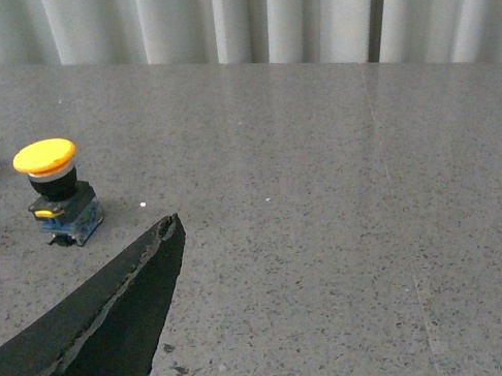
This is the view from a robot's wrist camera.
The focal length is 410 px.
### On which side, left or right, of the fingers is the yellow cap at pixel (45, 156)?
left

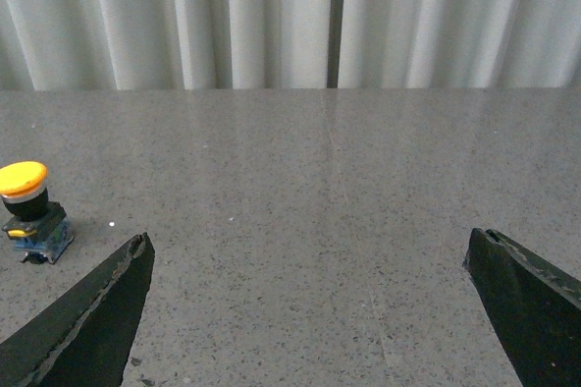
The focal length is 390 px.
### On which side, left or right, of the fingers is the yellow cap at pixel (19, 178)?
left

